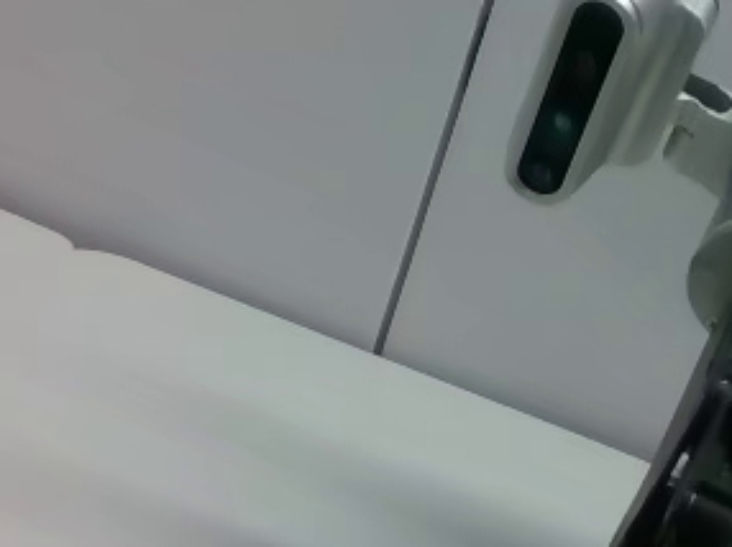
* **depth order the spot at (564, 461) vs the spot at (449, 507) - farther:** The spot at (564, 461).
* **depth at the spot at (226, 364):** 78.3 cm.
* **depth of the spot at (134, 300):** 83.5 cm.
* **the spot at (477, 208) camera range:** 84.4 cm.
* **the spot at (449, 507)–the spot at (426, 320) distance:** 19.7 cm.
* **the spot at (426, 320) camera depth:** 86.5 cm.
